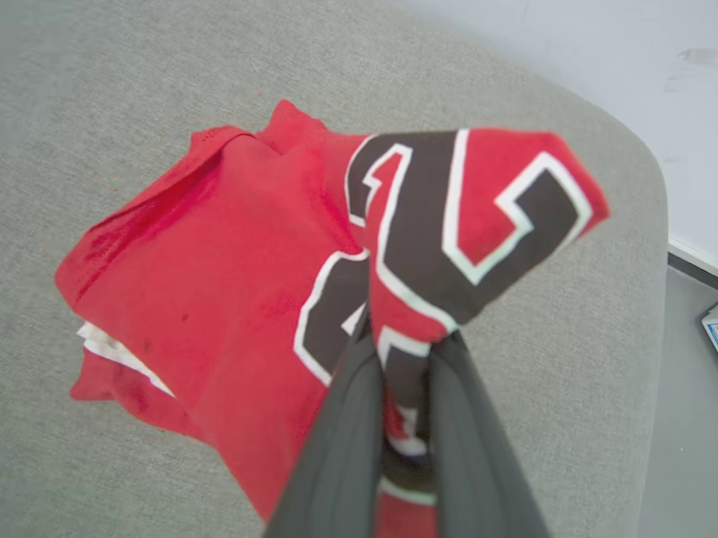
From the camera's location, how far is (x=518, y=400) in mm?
239

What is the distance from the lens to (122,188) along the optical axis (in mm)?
229

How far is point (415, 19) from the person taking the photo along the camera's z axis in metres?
0.322

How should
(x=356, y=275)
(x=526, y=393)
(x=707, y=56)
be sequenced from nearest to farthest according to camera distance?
(x=356, y=275), (x=526, y=393), (x=707, y=56)

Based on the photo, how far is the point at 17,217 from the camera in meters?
0.218

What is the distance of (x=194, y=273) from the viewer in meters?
0.171

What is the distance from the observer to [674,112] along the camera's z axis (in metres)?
0.421

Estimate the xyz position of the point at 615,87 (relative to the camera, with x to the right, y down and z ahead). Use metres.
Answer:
(0.332, -0.238, 0.431)

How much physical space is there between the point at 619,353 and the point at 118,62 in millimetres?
413

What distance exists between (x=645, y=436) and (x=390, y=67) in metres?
0.352

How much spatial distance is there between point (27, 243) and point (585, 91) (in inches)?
23.08

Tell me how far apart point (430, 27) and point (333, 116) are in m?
0.150

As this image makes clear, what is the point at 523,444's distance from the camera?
234mm

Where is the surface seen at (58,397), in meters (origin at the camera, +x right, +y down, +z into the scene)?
(-0.157, 0.067, 0.205)

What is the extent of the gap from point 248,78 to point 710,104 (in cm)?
53.5

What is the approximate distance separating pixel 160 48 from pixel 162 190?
13.1 centimetres

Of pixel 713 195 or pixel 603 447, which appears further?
pixel 713 195

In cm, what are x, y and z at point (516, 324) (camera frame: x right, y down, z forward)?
(11.2, 4.0, 25.1)

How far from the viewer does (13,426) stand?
0.201 m

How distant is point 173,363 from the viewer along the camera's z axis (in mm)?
160

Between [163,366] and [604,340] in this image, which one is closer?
[163,366]

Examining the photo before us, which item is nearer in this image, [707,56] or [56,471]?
[56,471]

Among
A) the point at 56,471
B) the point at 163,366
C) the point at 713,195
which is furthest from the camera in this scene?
the point at 713,195
